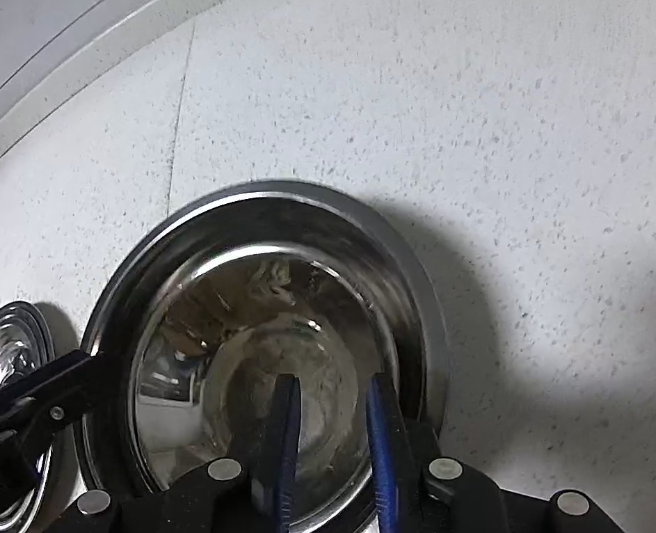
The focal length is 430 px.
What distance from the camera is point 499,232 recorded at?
0.19 metres

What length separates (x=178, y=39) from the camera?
388 mm

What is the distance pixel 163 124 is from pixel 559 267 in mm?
315

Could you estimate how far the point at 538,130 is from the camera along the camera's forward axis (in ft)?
0.66

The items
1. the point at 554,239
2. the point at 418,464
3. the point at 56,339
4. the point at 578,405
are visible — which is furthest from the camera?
the point at 56,339

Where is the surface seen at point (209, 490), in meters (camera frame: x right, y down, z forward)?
(-0.022, 0.042, 0.070)

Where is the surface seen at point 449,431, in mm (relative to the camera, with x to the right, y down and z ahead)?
(52, 70, 167)

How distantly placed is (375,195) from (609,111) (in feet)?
0.47

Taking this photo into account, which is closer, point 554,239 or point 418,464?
point 418,464

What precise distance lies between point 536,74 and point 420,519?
24.3 cm

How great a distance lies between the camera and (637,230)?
0.16m

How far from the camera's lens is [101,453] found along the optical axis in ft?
0.51

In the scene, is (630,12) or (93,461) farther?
(630,12)

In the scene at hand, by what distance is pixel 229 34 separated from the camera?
0.35 meters

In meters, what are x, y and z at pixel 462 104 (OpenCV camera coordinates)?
(0.077, -0.094, 0.226)

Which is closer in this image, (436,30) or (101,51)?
(436,30)

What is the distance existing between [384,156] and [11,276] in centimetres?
38.8

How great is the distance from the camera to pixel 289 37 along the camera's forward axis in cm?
31.1

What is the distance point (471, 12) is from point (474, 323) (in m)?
0.22

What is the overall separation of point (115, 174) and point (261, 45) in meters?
0.17

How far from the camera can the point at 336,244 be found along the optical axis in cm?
16.0

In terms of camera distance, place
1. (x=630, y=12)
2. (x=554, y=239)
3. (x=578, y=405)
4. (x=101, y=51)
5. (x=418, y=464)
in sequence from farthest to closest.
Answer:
(x=101, y=51) → (x=630, y=12) → (x=554, y=239) → (x=578, y=405) → (x=418, y=464)

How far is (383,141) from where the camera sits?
0.24m
